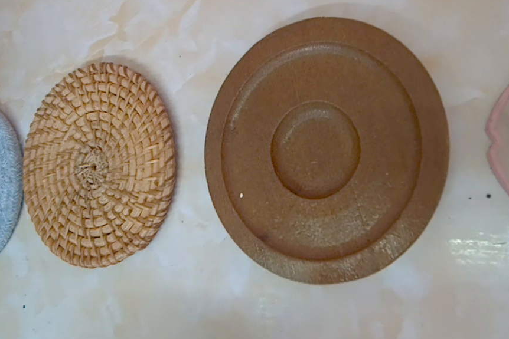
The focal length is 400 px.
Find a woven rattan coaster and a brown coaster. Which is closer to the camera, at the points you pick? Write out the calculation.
Woven rattan coaster: at (99, 157), depth ≈ 22.2 cm
Brown coaster: at (328, 123), depth ≈ 17.5 cm
Compare the depths: 17.5 < 22.2
Answer: brown coaster
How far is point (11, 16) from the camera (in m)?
0.264
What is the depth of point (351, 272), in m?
0.163
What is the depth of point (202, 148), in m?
0.205
